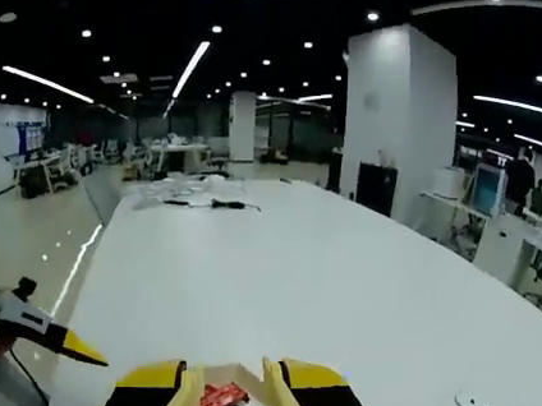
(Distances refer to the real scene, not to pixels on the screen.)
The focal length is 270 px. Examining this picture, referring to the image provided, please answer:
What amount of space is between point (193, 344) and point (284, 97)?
6284 millimetres

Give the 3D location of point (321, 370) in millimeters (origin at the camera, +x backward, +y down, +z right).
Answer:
(-84, 60, 20)

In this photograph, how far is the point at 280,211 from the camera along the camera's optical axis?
1137 millimetres

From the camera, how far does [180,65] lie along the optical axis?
4.916 metres

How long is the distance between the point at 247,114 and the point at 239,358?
19.691ft

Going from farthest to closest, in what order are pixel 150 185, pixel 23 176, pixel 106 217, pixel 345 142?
pixel 23 176, pixel 345 142, pixel 150 185, pixel 106 217

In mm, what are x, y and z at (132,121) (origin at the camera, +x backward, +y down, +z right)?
(-5607, -2040, -3173)

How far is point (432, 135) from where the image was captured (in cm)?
253.8

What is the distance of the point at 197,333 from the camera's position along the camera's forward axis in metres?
0.399

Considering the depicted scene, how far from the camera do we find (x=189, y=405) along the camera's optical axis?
2.71 inches

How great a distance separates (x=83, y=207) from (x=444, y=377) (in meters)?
4.951

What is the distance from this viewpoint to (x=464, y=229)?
2.980 meters

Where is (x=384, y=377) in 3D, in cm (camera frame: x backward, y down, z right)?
(-32.9, 25.8, 18.7)

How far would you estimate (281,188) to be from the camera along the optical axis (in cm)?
161.5

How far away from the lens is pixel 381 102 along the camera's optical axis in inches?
104.50

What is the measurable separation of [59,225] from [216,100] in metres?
4.543

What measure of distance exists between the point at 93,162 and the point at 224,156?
315.3 cm

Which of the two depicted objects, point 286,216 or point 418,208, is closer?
point 286,216

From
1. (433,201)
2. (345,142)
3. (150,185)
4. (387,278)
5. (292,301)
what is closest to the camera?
(292,301)

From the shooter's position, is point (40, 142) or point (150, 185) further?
point (40, 142)

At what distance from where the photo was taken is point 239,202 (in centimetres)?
115.3

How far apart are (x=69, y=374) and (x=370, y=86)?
3.345 meters

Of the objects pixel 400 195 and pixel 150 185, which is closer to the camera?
pixel 150 185
